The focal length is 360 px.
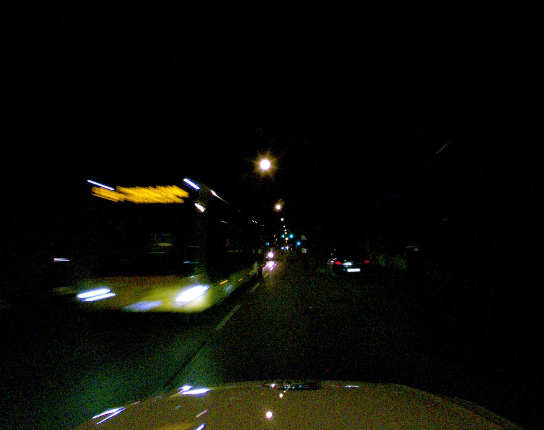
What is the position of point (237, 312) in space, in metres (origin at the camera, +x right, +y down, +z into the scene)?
(-0.81, 2.29, 8.33)

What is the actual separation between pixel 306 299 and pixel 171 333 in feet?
15.9

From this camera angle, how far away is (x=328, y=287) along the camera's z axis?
13223mm

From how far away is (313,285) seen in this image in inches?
560

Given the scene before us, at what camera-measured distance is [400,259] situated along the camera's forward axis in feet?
60.8

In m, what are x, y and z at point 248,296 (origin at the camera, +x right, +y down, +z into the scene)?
(-0.73, 2.54, 11.10)

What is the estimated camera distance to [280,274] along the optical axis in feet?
66.1

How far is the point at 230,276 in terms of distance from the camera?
1038cm

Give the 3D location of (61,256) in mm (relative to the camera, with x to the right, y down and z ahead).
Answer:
(-7911, 1563, 13733)

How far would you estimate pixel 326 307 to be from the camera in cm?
895

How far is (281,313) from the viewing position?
817 cm

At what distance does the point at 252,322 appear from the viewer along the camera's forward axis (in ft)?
23.7

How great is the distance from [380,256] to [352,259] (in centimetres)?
827

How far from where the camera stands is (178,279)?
25.4 feet

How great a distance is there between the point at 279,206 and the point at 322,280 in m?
44.0
